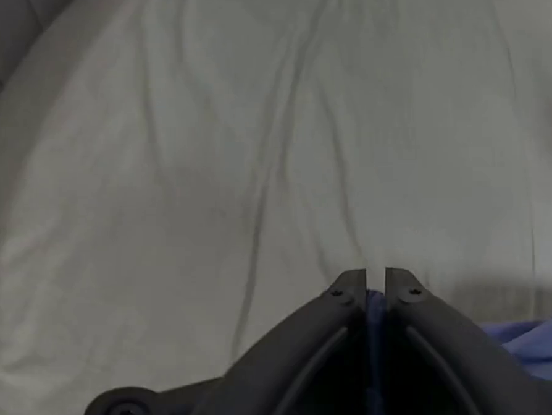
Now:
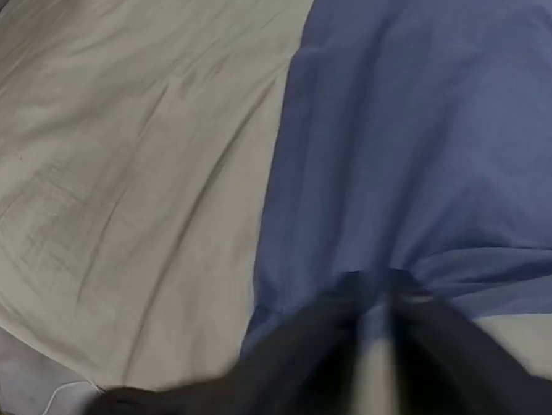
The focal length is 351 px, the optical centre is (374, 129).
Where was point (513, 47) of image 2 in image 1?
hidden
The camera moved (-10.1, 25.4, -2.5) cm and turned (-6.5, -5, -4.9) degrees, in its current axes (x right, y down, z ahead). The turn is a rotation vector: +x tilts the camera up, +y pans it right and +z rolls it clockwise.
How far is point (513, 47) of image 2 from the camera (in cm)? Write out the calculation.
Same point in image 1: hidden, so can't triangulate
Estimated depth ≈ 25.8 cm
